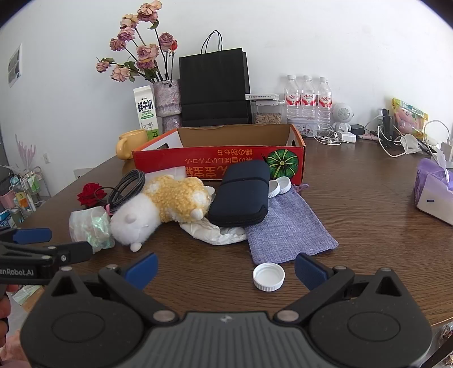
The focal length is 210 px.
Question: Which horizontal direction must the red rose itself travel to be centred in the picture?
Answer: Right.

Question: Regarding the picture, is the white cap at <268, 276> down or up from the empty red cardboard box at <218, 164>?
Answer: Down.

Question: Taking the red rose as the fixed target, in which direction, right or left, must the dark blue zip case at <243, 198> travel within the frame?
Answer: Left.

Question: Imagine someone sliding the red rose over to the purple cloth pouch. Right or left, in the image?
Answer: Right.

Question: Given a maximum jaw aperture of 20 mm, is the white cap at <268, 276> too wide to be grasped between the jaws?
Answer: Yes.

